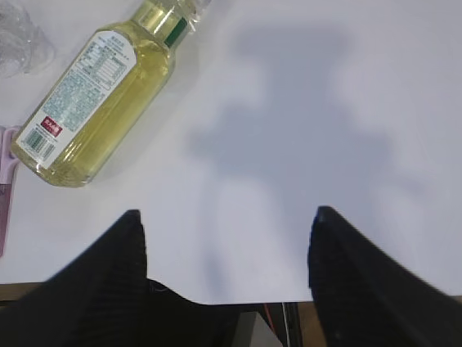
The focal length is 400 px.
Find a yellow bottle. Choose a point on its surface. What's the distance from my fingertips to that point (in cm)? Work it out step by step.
Where the fingertips would meet: at (225, 219), depth ≈ 12.1 cm
Yellow bottle: at (82, 119), depth ≈ 31.4 cm
Ahead = object depth - fingertip depth = 31.4 - 12.1 = 19.3 cm
Right of the fingertips ≈ -11.2 cm
Down from the fingertips ≈ -3.7 cm
Total distance = sqrt(ahead^2 + right^2 + down^2) = sqrt(19.3^2 + (-11.2)^2 + (-3.7)^2) = 22.6 cm
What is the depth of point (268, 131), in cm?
35.2
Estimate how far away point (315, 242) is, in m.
0.113
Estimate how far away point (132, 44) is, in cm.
31.8
